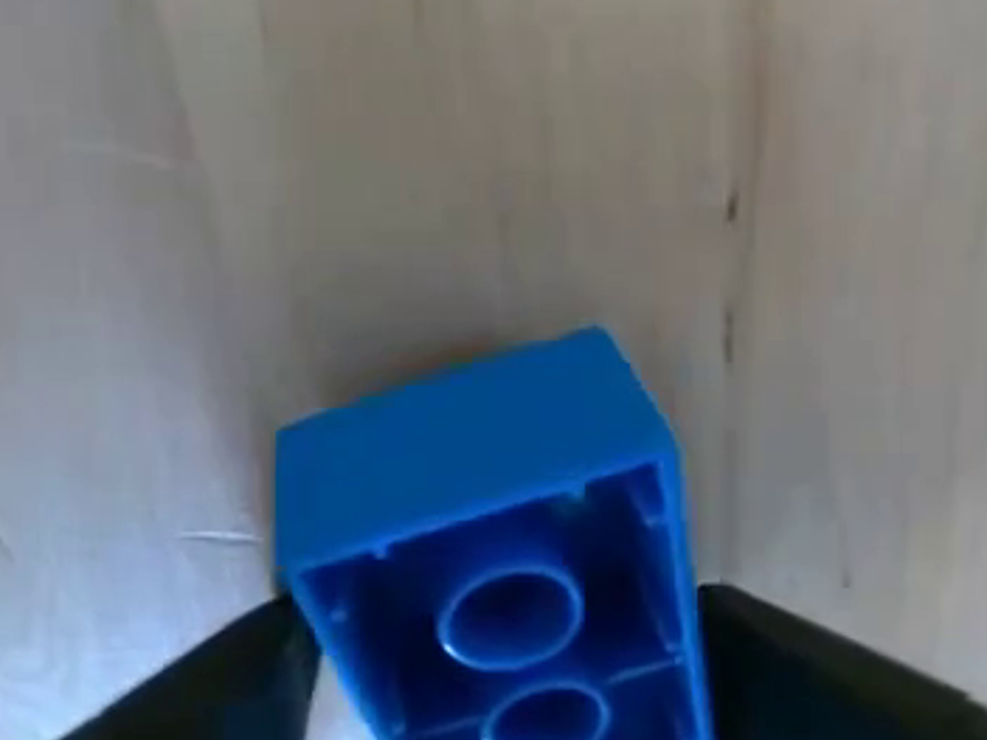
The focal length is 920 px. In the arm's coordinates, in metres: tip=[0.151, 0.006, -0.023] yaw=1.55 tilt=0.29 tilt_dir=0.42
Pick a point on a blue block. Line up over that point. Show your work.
Blue block: pixel (504, 665)
Spot straight below the gripper: (496, 642)
Error right in the image ≈ -0.004 m
Error up in the image ≈ 0.016 m (measured in the arm's xy plane; from this camera angle, the point appears below the landing spot)
Image right, in the arm's axes = (cos(yaw), sin(yaw)) = (cos(1.55), sin(1.55)) = (0.021, 1.000)
Image up, in the arm's axes = (-sin(yaw), cos(yaw)) = (-1.000, 0.021)
Move = error right × image right + error up × image up = -0.004 × (0.021, 1.000) + 0.016 × (-1.000, 0.021) = (-0.016, -0.004) m
Goal = tip + move = (0.151, 0.006) + (-0.016, -0.004) = (0.135, 0.002) m
Distance to move = √((-0.016)² + (-0.004)²) = 0.016 m
Lined up to begin with (within 0.02 m)? 0.016 < 0.02, so yes
